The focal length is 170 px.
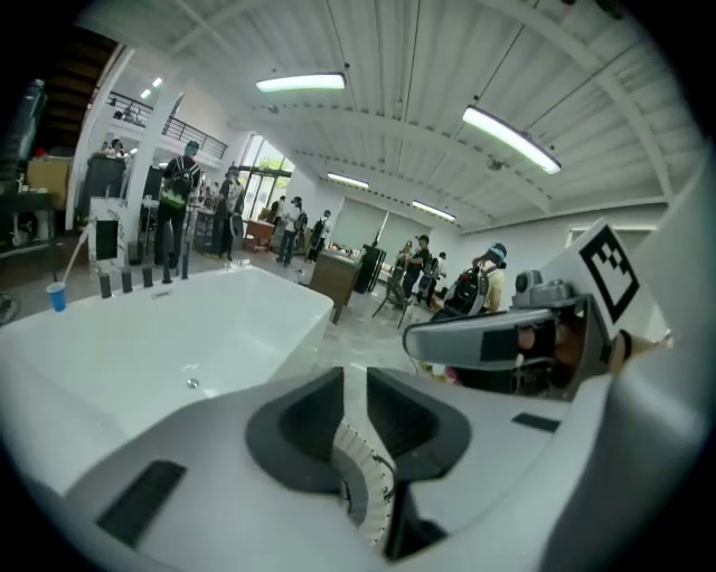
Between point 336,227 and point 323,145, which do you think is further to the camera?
point 336,227

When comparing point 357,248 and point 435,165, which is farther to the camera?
point 357,248

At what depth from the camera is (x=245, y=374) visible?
30.90 inches

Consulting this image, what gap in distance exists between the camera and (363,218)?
14.161ft

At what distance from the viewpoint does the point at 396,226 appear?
169.16 inches

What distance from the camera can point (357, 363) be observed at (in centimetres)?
141.3

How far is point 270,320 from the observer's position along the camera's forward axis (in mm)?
1086

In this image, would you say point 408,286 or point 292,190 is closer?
point 408,286

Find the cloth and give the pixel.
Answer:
(366, 475)

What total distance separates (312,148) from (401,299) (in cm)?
382.1

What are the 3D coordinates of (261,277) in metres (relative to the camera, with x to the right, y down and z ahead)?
(-0.691, -0.047, 1.139)

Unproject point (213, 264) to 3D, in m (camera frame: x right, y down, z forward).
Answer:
(-2.228, -0.312, 2.161)

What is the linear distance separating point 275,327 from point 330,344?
2.062 feet

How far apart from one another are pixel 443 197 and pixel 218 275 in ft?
14.454

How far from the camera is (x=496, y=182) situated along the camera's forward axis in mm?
2027

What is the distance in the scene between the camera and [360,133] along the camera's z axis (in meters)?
2.283

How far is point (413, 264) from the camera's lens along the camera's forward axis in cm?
311.7

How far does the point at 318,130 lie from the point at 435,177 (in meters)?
2.434
